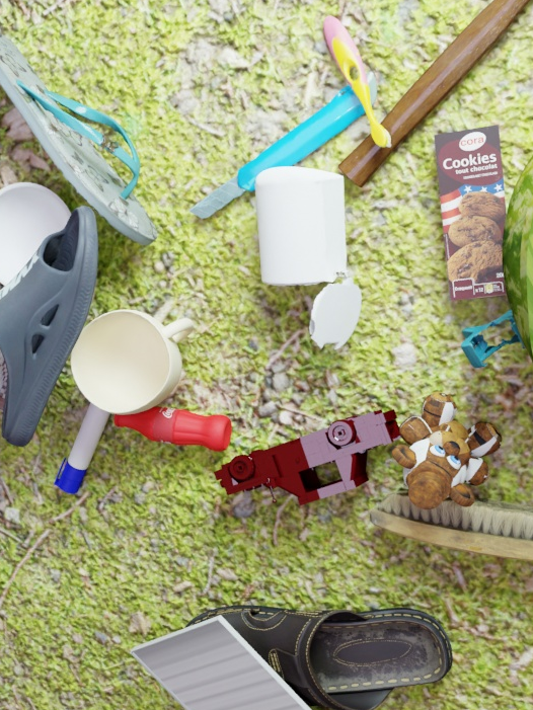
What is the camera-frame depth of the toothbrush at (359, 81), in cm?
80.3
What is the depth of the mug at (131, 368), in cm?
89.6
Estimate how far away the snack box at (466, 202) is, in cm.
79.4
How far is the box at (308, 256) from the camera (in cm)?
82.7
